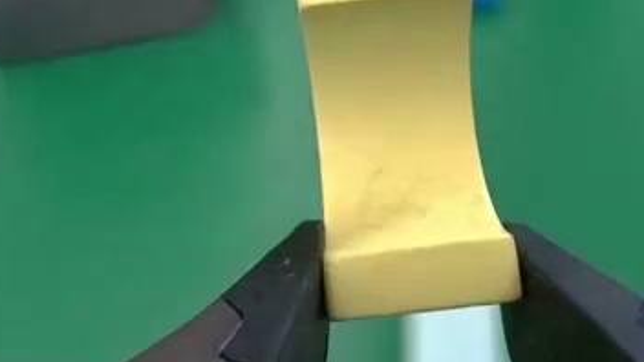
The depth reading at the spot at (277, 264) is 3.5 inches.
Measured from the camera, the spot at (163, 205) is 9.5 inches away.
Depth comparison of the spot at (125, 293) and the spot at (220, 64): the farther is the spot at (220, 64).
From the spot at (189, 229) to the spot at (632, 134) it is 7.0 inches.
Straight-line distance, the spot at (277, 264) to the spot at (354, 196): 0.9 inches.
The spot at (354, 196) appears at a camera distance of 4.1 inches.
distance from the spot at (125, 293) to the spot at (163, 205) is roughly 1.4 inches
